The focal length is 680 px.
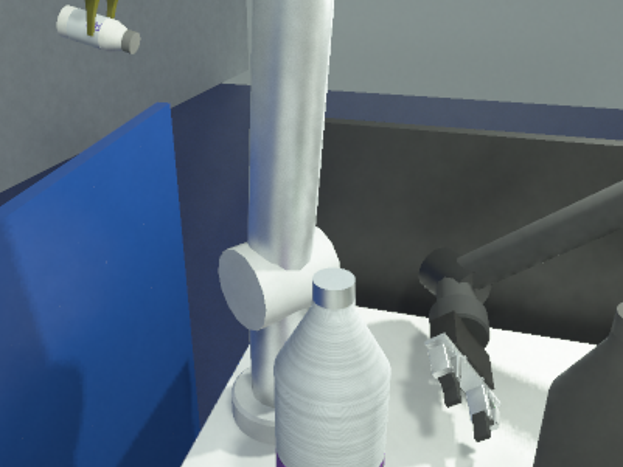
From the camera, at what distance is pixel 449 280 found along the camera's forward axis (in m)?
0.850

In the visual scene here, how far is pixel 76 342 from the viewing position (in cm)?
78.3

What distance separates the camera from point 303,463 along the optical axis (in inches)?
20.37

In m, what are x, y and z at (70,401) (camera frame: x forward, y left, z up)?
(0.787, 0.283, -0.197)

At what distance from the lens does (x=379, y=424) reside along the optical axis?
1.689 feet

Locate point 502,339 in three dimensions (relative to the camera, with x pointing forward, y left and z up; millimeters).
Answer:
(941, -253, -141)

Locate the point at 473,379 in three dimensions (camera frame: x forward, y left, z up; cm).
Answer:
(74.2, -16.9, -15.4)

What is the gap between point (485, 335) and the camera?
30.98 inches

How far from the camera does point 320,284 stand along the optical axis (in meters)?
0.478

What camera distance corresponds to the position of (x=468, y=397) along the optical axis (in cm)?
74.5

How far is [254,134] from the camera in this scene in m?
0.614

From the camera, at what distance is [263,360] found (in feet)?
2.423
